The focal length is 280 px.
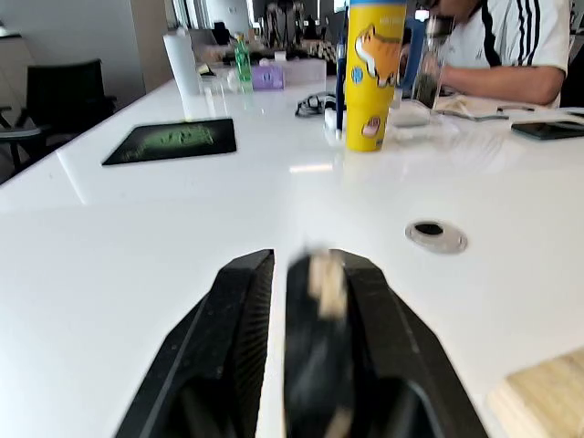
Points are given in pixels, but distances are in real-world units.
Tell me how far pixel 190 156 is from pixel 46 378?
0.42 meters

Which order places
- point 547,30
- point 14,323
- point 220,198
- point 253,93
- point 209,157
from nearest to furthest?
point 14,323, point 220,198, point 209,157, point 547,30, point 253,93

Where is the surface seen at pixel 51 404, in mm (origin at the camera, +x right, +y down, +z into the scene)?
(-154, 103, 169)

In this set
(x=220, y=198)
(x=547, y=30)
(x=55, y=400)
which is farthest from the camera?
(x=547, y=30)

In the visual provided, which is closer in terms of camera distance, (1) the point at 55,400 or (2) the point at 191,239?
(1) the point at 55,400

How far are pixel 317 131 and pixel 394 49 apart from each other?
230 mm

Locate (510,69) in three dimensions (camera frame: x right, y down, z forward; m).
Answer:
(0.573, -0.455, 0.741)

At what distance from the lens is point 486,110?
2.224 ft

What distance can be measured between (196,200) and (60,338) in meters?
0.22

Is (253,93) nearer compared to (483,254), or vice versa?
(483,254)

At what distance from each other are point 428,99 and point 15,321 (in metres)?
0.82

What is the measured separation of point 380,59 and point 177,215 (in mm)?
365

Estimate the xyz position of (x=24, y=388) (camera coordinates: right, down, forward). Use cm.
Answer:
(-18.0, 9.9, 17.8)

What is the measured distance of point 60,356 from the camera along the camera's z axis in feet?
0.64

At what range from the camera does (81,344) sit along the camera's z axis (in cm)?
20.4

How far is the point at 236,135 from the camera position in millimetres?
617

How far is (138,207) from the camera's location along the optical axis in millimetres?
368

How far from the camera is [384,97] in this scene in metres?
0.44

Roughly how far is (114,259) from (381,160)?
40.3cm

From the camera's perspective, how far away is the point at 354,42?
1.340 feet

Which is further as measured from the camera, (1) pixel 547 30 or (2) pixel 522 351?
(1) pixel 547 30

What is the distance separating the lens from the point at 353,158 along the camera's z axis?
1.545 ft

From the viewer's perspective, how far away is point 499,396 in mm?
150
